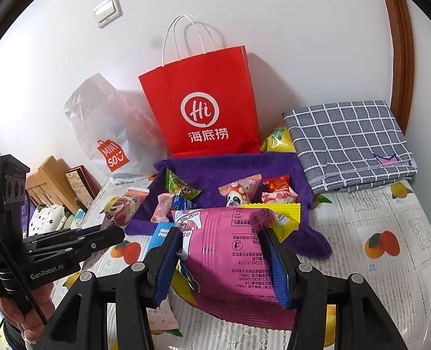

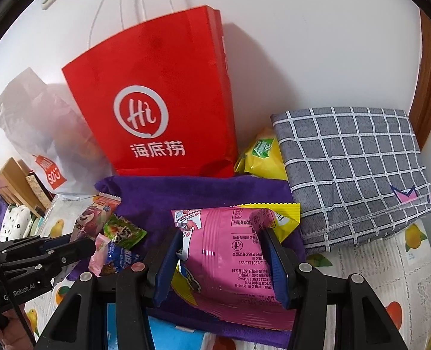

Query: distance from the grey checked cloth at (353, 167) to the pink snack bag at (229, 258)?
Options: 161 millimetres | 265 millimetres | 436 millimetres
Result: 265 millimetres
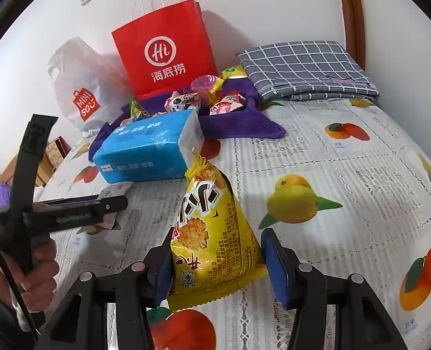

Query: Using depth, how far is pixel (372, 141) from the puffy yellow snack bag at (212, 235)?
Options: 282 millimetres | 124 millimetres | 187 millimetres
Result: 282 millimetres
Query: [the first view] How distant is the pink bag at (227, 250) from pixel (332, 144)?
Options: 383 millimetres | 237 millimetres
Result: 383 millimetres
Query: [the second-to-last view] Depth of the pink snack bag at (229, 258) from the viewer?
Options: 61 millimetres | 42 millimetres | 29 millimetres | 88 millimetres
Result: 88 millimetres
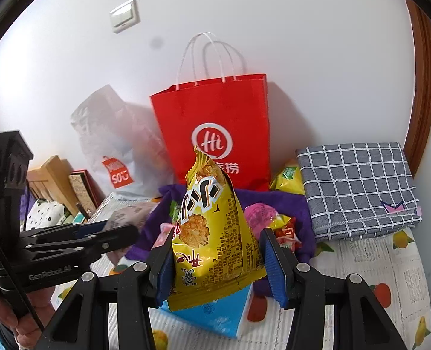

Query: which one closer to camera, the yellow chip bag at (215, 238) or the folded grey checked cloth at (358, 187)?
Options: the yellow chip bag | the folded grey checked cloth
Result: the yellow chip bag
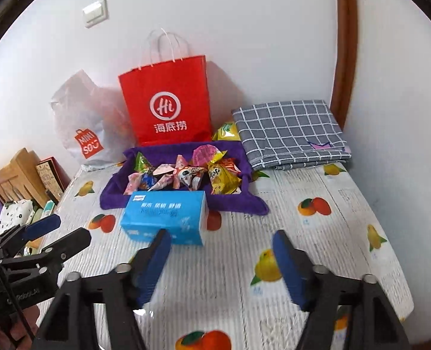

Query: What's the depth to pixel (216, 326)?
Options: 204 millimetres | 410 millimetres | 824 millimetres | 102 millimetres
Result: 204 millimetres
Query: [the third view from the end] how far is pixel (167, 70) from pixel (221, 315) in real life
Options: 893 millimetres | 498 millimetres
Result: 498 millimetres
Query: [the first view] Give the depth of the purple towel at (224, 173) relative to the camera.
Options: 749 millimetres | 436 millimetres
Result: 436 millimetres
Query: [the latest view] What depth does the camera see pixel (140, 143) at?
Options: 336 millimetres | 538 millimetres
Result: 538 millimetres
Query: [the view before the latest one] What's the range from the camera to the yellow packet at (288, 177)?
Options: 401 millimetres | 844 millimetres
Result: 401 millimetres
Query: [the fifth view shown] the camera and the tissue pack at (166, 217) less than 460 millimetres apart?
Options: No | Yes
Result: Yes
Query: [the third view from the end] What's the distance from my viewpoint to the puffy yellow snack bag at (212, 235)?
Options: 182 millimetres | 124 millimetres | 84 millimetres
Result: 84 millimetres
